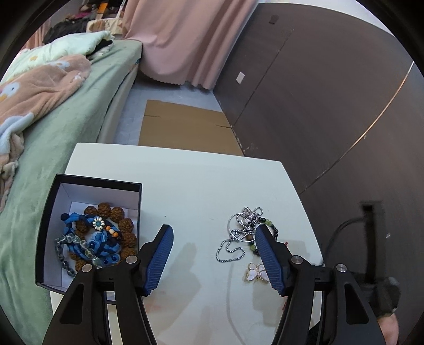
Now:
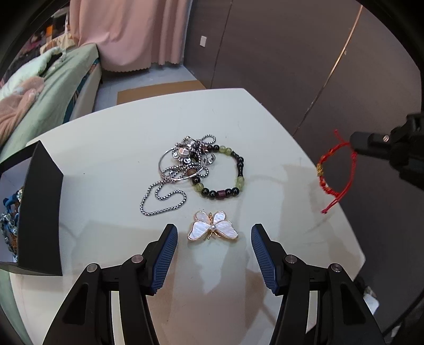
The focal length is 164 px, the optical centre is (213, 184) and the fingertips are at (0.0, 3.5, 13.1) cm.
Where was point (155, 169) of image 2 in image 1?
[226, 229]
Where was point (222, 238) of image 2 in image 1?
[262, 280]
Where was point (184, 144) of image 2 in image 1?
[247, 214]
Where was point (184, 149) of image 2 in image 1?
[247, 219]
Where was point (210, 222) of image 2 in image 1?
[257, 270]
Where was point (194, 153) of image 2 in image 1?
[253, 223]
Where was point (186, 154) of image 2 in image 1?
[249, 224]
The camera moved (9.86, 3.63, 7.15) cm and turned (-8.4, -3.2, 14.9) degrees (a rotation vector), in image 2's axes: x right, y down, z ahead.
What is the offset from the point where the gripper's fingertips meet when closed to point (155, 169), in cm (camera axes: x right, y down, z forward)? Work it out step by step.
In image 1: (226, 229)
Lens distortion: small
Without the rotation = (226, 229) rotated by (8.4, 3.2, -14.9) degrees = (243, 199)
Shift in x = 243 - 155 = 88 px
Pixels from centre = 243 - 213 = 30 px
Depth = (focal length · move right - pixels from centre · move ahead) / shift = (164 · 9.86 - 30 · 7.15) / 88 = (1617.04 - 214.5) / 88 = 1402.54 / 88 = 15.9 cm
Right of the camera ≈ -5.9 cm
Down from the camera ≈ -1.5 cm
From the fingertips = (right, down, depth) - fingertips = (-5.9, -1.5, 15.9) - (0.0, 3.5, 13.1) = (-5.9, -5.0, 2.8) cm
Between the fingers? no
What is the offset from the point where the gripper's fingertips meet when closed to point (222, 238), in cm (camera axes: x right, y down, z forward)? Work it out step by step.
In image 1: (262, 280)
Lens distortion: too large to triangulate
Depth ≈ 13.2 cm
Right of the camera ≈ 0.8 cm
Down from the camera ≈ 4.5 cm
From the fingertips = (right, down, depth) - fingertips = (0.8, 4.5, 13.2) - (0.0, 3.5, 13.1) = (0.8, 1.0, 0.1) cm
Between the fingers? maybe
